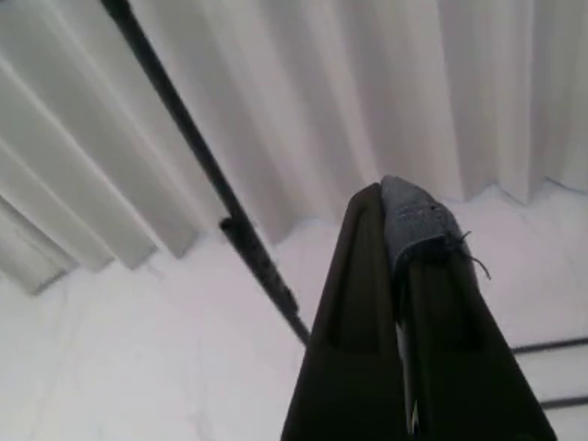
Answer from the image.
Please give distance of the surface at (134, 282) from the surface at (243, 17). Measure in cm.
104.5

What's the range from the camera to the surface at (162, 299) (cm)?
170.0

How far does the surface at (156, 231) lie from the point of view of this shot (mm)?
1714

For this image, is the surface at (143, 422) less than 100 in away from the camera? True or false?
true

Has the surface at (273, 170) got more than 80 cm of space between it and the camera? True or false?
true

